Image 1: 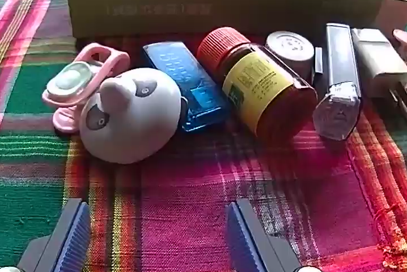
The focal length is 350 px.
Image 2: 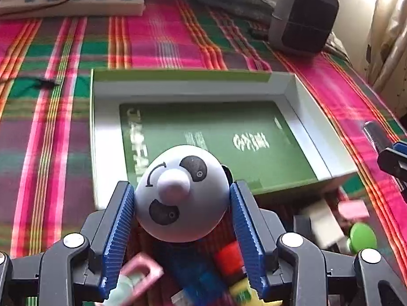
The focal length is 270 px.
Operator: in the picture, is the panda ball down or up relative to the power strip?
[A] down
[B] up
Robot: A
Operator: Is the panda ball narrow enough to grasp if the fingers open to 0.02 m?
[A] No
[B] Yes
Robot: A
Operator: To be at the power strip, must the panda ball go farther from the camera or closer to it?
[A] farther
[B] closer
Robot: A
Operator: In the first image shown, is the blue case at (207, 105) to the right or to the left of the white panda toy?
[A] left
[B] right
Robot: B
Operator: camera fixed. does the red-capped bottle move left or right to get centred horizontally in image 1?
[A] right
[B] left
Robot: B
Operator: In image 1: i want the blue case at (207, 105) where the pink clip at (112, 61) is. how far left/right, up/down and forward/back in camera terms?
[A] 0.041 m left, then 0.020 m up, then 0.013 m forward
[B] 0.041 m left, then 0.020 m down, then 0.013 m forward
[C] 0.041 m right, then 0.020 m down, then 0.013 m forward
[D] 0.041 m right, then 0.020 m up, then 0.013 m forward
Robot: A
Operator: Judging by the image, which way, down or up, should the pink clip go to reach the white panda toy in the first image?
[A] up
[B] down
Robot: B
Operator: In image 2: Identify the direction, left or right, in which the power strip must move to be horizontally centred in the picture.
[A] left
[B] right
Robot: B
